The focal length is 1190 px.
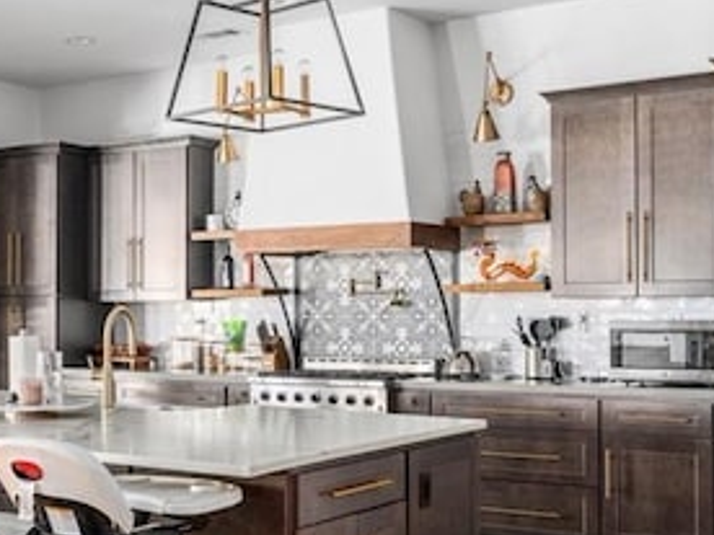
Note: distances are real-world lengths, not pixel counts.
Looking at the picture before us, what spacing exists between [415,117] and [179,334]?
229cm

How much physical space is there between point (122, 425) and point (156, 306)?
157 inches

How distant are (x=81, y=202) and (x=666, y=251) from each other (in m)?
3.79

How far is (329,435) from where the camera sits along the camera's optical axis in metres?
3.64

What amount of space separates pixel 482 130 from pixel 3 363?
3590 mm

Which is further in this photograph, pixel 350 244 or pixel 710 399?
pixel 350 244

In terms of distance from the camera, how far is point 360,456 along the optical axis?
11.7ft

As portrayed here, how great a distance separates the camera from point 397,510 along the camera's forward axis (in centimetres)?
376

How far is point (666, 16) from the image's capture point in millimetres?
6398

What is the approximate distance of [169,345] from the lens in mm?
7890

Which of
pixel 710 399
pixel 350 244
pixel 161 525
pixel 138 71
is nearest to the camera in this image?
pixel 161 525

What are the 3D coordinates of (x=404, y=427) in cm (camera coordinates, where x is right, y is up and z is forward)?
(15, -52, 391)

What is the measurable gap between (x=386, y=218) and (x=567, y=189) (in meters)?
0.93

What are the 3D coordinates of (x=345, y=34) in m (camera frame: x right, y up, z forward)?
(-0.08, 1.28, 6.73)

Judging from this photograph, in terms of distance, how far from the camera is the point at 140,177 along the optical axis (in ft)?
25.2

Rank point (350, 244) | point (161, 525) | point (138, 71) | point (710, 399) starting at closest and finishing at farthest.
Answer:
point (161, 525) → point (710, 399) → point (350, 244) → point (138, 71)

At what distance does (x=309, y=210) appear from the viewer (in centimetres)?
682

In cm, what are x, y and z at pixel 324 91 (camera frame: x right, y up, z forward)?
(-19, 99, 689)

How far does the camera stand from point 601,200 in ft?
20.2

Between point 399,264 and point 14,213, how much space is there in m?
2.65

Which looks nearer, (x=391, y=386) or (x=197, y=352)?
(x=391, y=386)

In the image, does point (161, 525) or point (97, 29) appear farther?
point (97, 29)

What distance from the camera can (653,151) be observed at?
19.8ft
